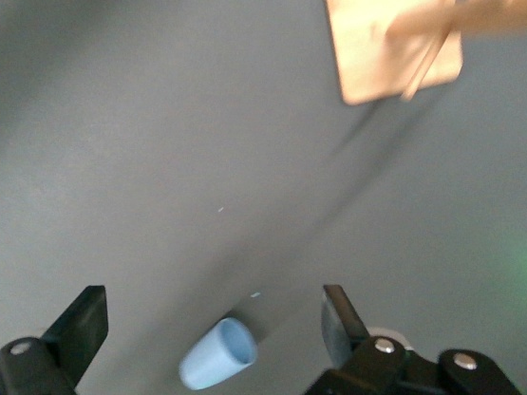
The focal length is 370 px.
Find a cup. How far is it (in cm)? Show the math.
Position in the image: (225, 351)
Opposite edges: (200, 340), (233, 375)
Apparent size = sqrt((233 - 200)^2 + (375 - 340)^2) = 48 px
Real size: about 7.6 cm
Depth = focal length * real size / apparent size = 370 * 7.6 / 48 = 58.6 cm
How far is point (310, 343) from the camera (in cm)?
62.6
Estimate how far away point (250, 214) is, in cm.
56.0
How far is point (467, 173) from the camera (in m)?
0.54
